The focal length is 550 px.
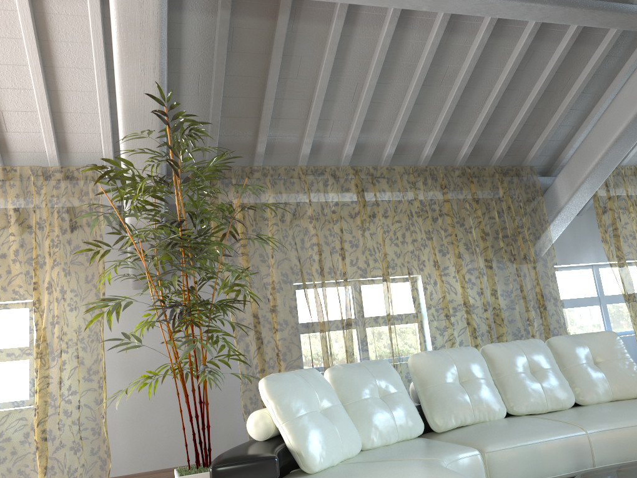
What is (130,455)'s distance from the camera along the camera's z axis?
16.2ft

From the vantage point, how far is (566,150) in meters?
6.02

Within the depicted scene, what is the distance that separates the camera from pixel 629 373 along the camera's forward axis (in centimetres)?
327

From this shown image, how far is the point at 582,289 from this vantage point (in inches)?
276

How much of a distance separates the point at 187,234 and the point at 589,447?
7.43 feet

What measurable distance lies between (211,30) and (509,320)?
328 inches

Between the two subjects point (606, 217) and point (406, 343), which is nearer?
point (406, 343)

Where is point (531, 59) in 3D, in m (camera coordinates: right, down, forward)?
(1.90, -1.60, 4.94)

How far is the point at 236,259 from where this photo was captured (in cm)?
1101

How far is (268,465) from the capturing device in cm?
197

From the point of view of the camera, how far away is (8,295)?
36.2 ft

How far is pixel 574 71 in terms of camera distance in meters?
5.18

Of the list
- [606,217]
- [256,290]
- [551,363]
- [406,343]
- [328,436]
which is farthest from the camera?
[606,217]

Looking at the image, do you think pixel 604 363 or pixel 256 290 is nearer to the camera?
pixel 604 363

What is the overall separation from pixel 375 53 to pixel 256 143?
50.0 inches

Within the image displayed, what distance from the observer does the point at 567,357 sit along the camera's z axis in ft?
10.9

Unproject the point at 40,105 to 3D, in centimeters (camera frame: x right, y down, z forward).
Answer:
(-207, -99, 412)

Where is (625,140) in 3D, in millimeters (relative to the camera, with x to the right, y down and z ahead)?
(2889, -929, 5212)

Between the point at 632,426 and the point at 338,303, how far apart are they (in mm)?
7955

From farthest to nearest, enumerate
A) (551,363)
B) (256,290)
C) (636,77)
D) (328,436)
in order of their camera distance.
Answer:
(256,290), (636,77), (551,363), (328,436)

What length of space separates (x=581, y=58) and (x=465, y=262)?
597 centimetres

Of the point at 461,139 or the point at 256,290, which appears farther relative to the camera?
the point at 256,290

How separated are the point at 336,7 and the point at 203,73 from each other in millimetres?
1129
